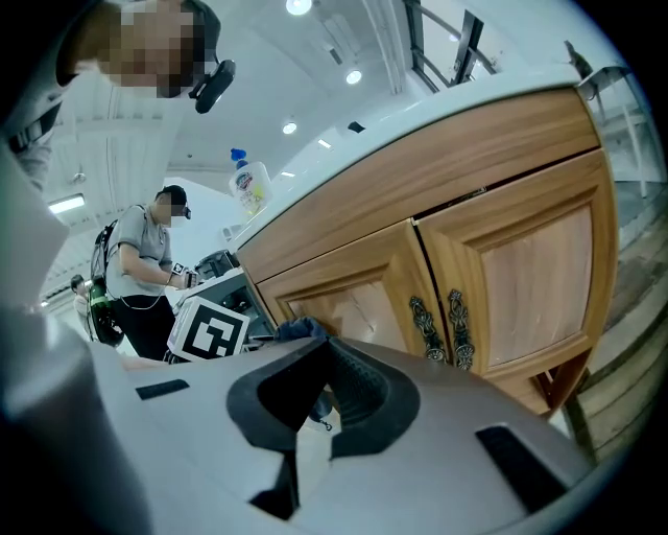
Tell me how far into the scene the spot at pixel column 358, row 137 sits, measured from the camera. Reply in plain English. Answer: About 0.130 metres from the camera.
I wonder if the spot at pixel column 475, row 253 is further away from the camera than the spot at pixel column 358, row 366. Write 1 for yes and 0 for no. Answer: 1
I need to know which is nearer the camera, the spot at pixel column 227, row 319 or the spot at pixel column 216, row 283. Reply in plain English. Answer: It looks like the spot at pixel column 227, row 319 is nearer.
